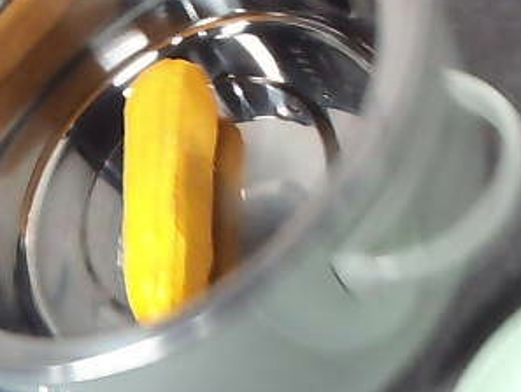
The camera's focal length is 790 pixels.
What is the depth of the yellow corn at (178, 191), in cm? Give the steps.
Physical span ≈ 4.0 cm
Edges: (124, 191), (215, 192)
Span in pixels = √((215 − 124)² + (192 − 191)²) = 91 px
Depth = focal length × physical span ÷ span in pixels = 790 × 4.0 ÷ 91 = 34.7 cm
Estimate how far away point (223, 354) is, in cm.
24.8
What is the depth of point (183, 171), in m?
0.332
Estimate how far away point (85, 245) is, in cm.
40.3
